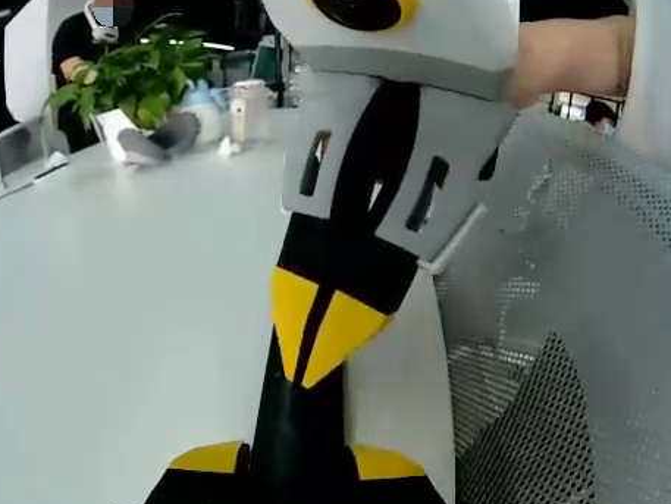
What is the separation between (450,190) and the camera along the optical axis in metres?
0.09

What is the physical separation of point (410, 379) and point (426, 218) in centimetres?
9.1

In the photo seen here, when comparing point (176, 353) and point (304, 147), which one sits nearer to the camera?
point (304, 147)

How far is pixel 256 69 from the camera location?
1459 millimetres

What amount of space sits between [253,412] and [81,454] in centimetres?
9.4

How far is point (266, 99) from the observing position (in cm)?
58.2

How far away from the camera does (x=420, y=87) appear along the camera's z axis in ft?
0.30

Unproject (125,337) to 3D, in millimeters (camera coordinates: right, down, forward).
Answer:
(-129, 50, 153)

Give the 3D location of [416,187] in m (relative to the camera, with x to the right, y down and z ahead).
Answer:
(0.026, -0.021, 0.095)

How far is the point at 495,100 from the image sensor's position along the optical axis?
80mm

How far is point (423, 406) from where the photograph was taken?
0.13 meters

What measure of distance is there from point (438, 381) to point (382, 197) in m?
0.10

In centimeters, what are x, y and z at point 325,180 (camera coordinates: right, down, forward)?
(-0.3, -2.5, 10.7)

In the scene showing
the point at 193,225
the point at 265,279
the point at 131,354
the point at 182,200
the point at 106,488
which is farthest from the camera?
the point at 182,200

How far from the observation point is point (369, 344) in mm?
168

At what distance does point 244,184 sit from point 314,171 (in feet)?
1.00

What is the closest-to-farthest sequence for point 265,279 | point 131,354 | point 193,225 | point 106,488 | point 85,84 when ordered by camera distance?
point 106,488, point 131,354, point 265,279, point 193,225, point 85,84

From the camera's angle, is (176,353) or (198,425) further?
(176,353)

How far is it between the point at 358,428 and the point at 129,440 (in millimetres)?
109

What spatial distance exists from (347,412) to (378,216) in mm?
90

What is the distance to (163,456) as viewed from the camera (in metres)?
0.10

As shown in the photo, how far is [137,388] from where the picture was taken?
0.12m

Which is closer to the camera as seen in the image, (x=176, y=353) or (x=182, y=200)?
(x=176, y=353)
